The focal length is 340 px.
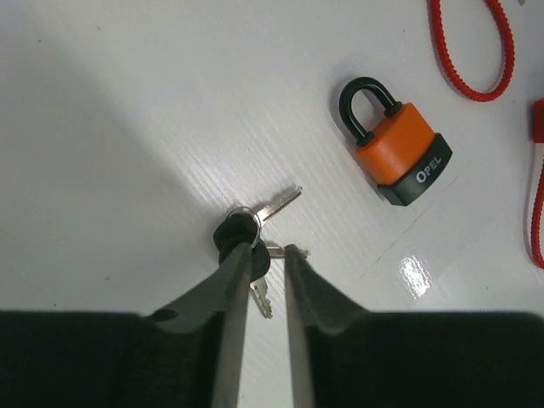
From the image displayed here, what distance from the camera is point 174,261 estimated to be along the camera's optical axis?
16.7 cm

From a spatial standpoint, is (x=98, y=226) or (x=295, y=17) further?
(x=295, y=17)

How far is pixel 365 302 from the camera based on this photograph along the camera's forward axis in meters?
0.214

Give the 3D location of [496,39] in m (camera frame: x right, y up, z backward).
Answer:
(0.151, 0.111, -0.226)

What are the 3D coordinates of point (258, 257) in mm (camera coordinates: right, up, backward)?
(-7, -27, -168)

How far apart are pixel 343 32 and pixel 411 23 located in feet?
0.156

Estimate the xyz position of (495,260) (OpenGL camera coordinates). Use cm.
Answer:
(17.1, -4.3, -25.4)

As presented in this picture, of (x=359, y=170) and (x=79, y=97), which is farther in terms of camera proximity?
(x=359, y=170)

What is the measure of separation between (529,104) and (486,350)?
0.287m

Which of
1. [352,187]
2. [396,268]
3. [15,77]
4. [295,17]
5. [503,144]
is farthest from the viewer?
[503,144]

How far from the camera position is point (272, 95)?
0.572 ft

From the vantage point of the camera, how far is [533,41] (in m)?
0.239

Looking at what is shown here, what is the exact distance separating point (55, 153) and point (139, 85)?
1.83 inches

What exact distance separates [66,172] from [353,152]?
146 millimetres

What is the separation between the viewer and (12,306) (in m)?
0.144

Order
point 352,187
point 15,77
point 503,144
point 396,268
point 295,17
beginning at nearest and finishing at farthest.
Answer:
point 15,77
point 295,17
point 352,187
point 396,268
point 503,144

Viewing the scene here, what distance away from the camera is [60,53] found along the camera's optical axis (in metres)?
0.139

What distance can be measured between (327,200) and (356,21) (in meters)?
0.101

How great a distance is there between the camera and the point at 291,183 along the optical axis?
0.606 ft

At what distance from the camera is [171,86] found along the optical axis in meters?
0.156

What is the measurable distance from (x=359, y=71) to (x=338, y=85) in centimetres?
1.6

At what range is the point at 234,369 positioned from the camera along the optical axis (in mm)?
78
